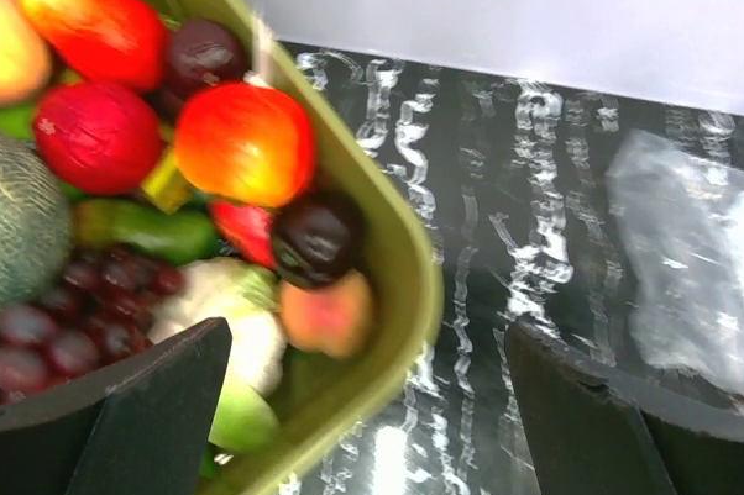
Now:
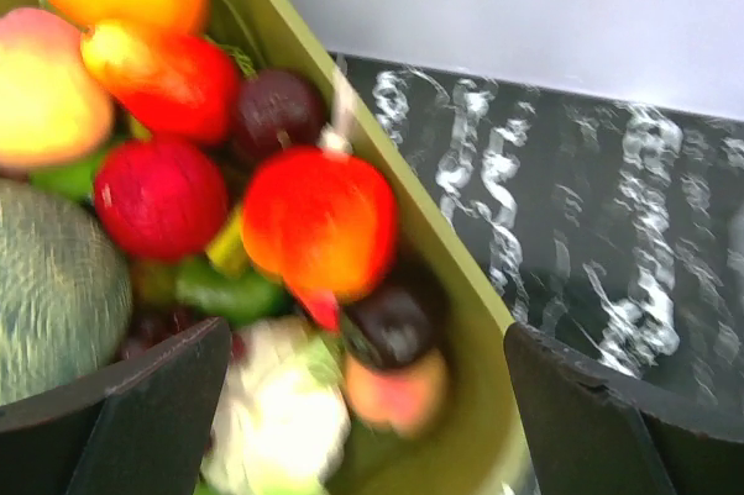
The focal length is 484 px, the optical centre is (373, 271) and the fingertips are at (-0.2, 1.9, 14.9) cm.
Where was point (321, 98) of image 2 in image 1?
[243, 47]
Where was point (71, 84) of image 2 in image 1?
[9, 27]
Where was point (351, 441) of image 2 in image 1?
[289, 368]
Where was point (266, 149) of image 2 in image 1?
[194, 86]
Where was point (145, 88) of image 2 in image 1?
[80, 32]
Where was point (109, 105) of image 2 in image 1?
[46, 52]
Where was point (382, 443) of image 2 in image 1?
[319, 377]
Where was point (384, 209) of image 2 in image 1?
[304, 130]
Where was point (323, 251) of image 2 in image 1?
[249, 163]
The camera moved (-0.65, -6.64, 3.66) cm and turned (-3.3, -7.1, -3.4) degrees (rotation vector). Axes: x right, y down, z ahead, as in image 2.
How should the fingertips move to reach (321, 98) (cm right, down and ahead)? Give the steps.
In image 1: (243, 47)
Lens distortion: small
Without the rotation = (243, 47) rotated by (3.3, 7.1, 3.4) degrees = (317, 12)
Parallax in y = 12 - 98 = -86 px
Pixels from centre = 12 - 271 = -259 px
Depth = (focal length * move down - pixels from centre * move ahead) / parallax = (484 * (-6.64) - (-259) * 3.66) / (-86) = (-3213.76 - (-947.94)) / (-86) = -2265.82 / (-86) = 26.3 cm
Right of the camera = (x - centre x) * depth / focal length = (321 - 373) * 26.3 / 484 = -2.8 cm
Down from the camera = (y - centre y) * depth / focal length = (98 - 271) * 26.3 / 484 = -9.4 cm
Offset = (right, down, depth) - fingertips = (-2.8, -9.4, 26.3) - (-0.2, 1.9, 14.9) = (-2.6, -11.3, 11.4) cm
Would the fingertips close on that exact spot? no
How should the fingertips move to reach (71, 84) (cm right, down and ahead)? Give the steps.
In image 1: (9, 27)
Lens distortion: small
Without the rotation = (9, 27) rotated by (3.3, 7.1, 3.4) degrees = (101, -7)
Parallax in y = -7 - 84 = -91 px
Pixels from centre = -7 - 271 = -278 px
Depth = (focal length * move down - pixels from centre * move ahead) / parallax = (484 * (-6.64) - (-278) * 3.66) / (-91) = (-3213.76 - (-1017.48)) / (-91) = -2196.28 / (-91) = 24.1 cm
Right of the camera: about -15.3 cm
Down from the camera: about -9.5 cm
Offset = (right, down, depth) - fingertips = (-15.3, -9.5, 24.1) - (-0.2, 1.9, 14.9) = (-15.1, -11.4, 9.2) cm
Would the fingertips close on that exact spot? no
